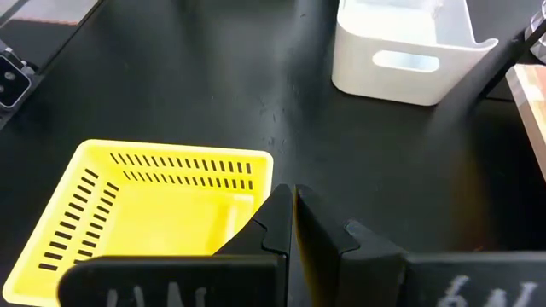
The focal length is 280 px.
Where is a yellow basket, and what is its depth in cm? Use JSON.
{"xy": [153, 205], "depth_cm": 24.4}
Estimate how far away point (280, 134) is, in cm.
28.3
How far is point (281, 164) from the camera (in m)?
0.265
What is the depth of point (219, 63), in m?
0.340
